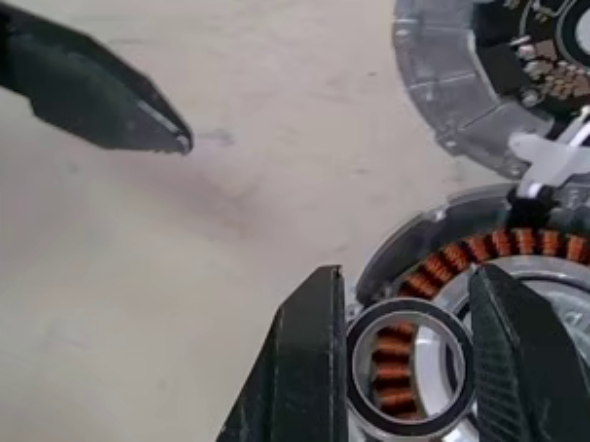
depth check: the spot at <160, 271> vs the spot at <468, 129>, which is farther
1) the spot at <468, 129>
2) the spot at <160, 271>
2

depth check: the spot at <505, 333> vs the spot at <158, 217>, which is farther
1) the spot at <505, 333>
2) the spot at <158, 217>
2

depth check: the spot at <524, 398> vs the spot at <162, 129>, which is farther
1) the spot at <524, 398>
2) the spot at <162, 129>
2

